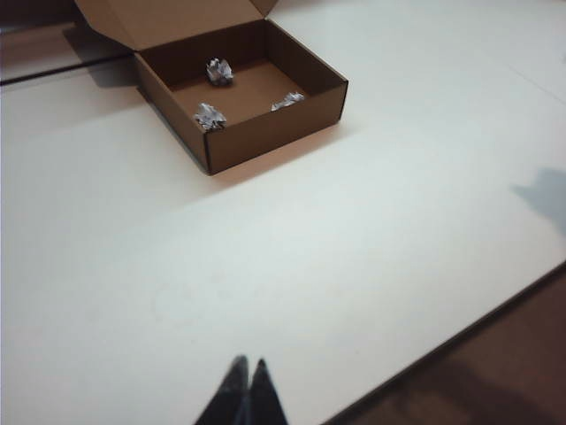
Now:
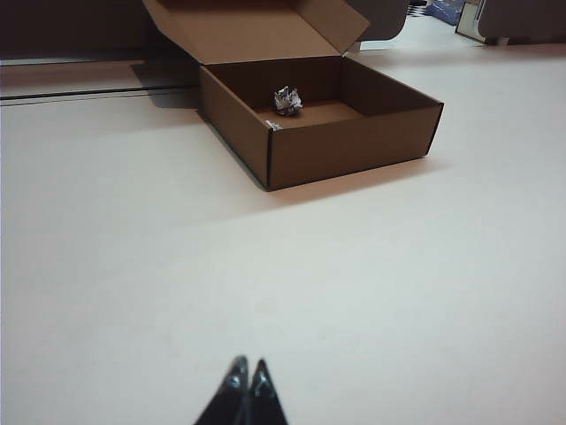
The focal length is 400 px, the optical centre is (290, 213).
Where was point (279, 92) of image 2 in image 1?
[210, 64]
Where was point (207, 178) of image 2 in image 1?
[158, 167]
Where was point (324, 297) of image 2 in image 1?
[256, 266]
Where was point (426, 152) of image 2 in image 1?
[339, 118]
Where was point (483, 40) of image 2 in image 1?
out of view
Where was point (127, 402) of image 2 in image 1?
[134, 356]
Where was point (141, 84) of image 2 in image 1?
[80, 59]
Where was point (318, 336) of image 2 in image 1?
[253, 295]
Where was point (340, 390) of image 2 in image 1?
[267, 329]
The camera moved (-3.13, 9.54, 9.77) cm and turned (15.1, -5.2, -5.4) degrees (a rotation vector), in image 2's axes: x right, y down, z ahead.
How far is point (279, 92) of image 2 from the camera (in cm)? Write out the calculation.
In image 1: (210, 64)
Lens distortion: small
Corrected for the turn = (210, 64) rotated by (-15.1, 5.2, 5.4) degrees = (259, 172)
Disparity in y = 172 - 92 = 80 px
Pixels from centre = 172 - 213 = -41 px
Depth = (focal length × move down - pixels from centre × move ahead) / disparity = (400 × 9.54 - (-41) × 9.77) / 80 = (3816 - (-400.57)) / 80 = 4216.57 / 80 = 52.7 cm
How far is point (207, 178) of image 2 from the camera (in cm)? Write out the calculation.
In image 1: (158, 167)
Lens distortion: small
Corrected for the turn = (158, 167) rotated by (-15.1, 5.2, 5.4) degrees = (197, 262)
Disparity in y = 262 - 178 = 84 px
Pixels from centre = 262 - 213 = 49 px
Depth = (focal length × move down - pixels from centre × move ahead) / disparity = (400 × 9.54 - 49 × 9.77) / 84 = (3816 - 478.73) / 84 = 3337.27 / 84 = 39.7 cm
